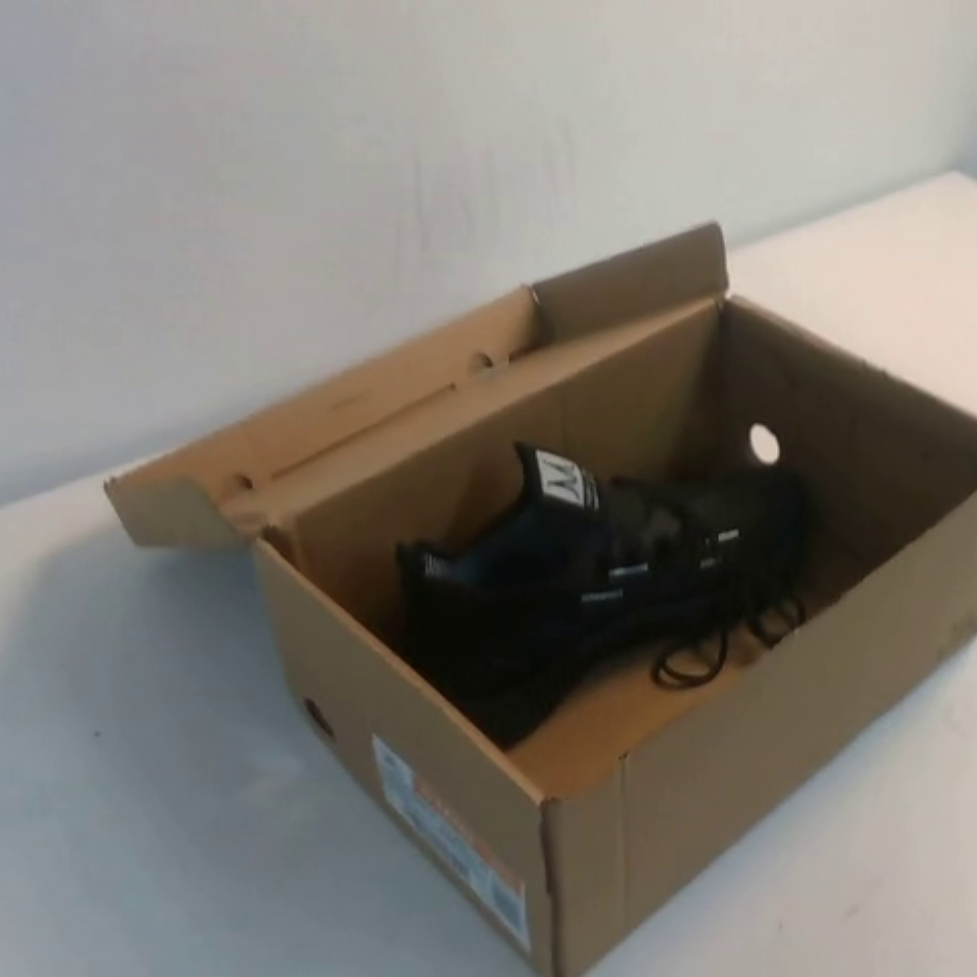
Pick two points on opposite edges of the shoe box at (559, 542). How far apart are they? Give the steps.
Real size ≈ 34.0 cm
Edges: (329, 744), (809, 325)
Apparent size = √((809 − 329)² + (744 − 325)²) = 637 px
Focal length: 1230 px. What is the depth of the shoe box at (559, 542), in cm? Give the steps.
Depth = focal length × real size ÷ apparent size = 1230 × 34.0 ÷ 637 = 65.7 cm
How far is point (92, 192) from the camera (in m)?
0.690
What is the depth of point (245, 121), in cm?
71.7
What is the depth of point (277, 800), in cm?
60.2
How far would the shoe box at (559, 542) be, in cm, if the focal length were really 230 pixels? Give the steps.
Depth = focal length × real size ÷ apparent size = 230 × 34.0 ÷ 637 = 12.3 cm
